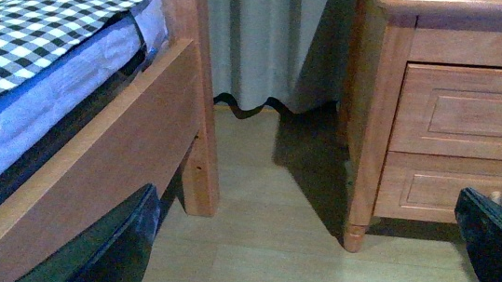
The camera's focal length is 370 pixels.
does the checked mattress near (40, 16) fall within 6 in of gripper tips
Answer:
no
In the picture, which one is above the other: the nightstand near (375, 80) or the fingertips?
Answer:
the nightstand near (375, 80)
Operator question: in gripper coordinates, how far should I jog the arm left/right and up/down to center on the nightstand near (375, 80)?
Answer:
right by 5.1 in, then down by 5.1 in
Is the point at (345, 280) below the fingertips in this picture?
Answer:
yes
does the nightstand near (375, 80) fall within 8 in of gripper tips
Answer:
no
